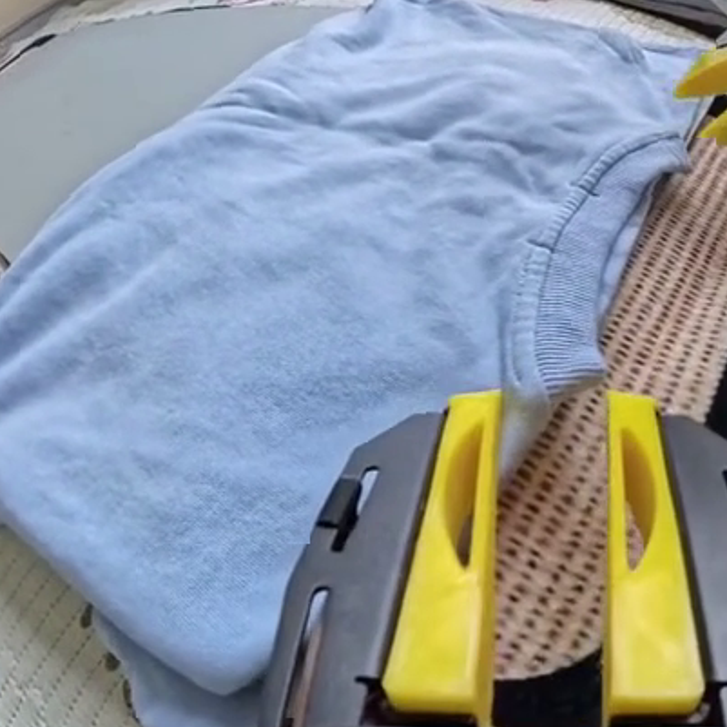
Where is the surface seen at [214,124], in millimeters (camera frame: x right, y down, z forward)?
(-190, -273, 573)

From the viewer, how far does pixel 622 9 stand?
83.6 cm

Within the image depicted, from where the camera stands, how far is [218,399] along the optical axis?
13.78 inches

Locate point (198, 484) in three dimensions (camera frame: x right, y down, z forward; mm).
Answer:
(-103, 71, 308)

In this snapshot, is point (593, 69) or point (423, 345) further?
point (593, 69)

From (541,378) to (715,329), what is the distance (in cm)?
16.9

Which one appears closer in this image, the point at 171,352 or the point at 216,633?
the point at 216,633

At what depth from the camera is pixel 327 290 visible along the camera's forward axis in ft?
1.33

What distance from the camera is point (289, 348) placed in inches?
14.69

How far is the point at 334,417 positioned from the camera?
1.123ft

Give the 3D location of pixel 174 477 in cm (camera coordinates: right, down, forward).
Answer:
(-12.1, 6.8, 31.4)

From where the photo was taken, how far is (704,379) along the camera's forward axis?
1.029 ft

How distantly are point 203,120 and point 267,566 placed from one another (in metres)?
0.52

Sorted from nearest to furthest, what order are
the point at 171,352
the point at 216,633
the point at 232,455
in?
the point at 216,633
the point at 232,455
the point at 171,352

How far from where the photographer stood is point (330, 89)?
1.933ft

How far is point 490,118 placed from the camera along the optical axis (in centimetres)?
50.9

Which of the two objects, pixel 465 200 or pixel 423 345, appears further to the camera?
pixel 465 200

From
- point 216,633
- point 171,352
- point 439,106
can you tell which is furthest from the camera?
point 439,106

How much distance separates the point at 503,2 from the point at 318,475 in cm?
107.2

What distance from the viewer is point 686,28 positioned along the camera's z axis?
75.8 centimetres

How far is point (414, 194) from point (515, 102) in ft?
0.63

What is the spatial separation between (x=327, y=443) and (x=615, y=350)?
224mm

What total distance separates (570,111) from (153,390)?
51.5 centimetres
